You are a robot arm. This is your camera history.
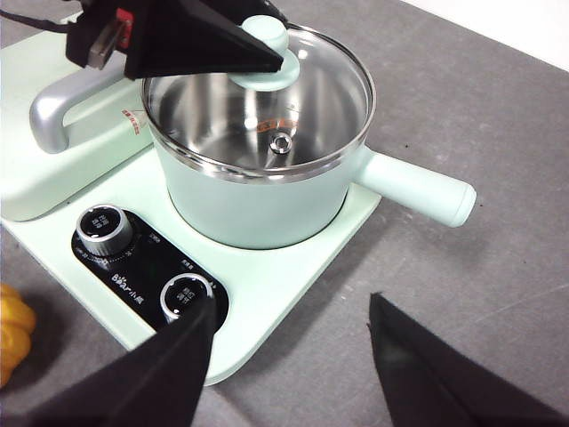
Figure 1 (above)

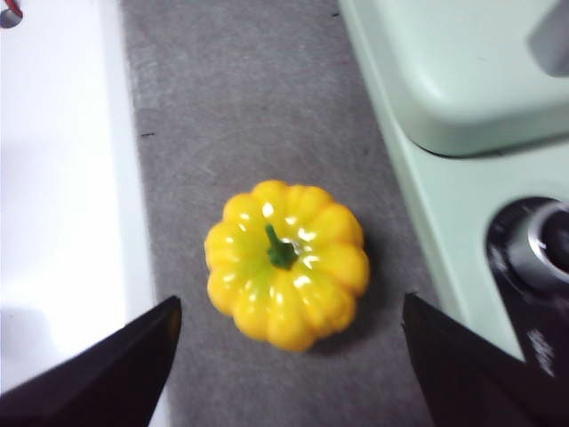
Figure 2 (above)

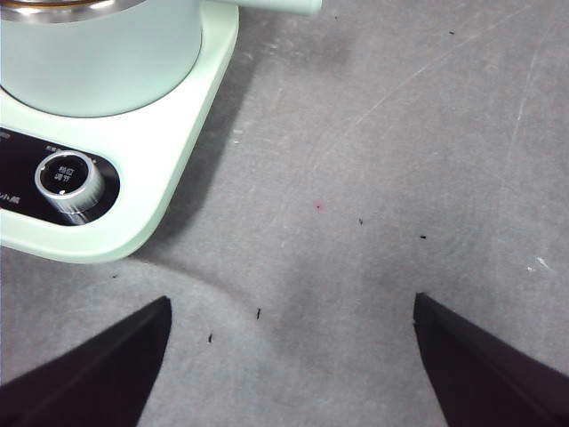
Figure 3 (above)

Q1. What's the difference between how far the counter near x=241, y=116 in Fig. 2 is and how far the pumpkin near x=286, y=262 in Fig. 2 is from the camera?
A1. 0.088 m

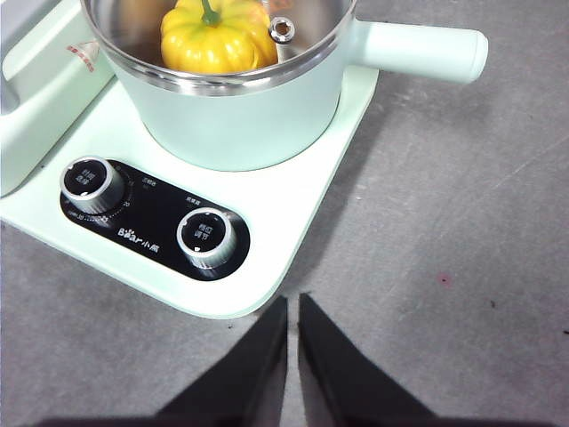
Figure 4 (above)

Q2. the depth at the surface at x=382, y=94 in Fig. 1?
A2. 0.515 m

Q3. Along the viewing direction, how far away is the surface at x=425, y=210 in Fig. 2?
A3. 0.181 m

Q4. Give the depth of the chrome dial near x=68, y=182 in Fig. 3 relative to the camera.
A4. 0.232 m

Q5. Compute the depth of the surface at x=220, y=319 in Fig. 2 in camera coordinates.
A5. 0.224 m

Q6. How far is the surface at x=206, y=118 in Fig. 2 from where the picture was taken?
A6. 0.268 m

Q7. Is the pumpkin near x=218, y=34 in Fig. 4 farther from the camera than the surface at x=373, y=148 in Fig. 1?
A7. no

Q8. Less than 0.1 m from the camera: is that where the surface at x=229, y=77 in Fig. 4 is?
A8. no

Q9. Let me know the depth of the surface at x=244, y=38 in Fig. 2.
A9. 0.289 m

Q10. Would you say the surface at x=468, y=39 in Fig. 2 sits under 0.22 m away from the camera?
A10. yes

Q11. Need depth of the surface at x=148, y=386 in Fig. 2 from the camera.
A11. 0.100 m

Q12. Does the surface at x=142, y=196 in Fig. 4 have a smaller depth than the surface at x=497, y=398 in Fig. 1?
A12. no

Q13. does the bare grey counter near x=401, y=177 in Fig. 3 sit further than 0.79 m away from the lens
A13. no

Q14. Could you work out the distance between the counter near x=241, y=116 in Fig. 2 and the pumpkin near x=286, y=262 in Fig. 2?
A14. 0.127 m

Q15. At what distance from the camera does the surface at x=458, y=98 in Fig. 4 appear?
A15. 0.376 m

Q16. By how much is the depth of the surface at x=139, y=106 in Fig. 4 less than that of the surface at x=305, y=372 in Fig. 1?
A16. 0.053 m

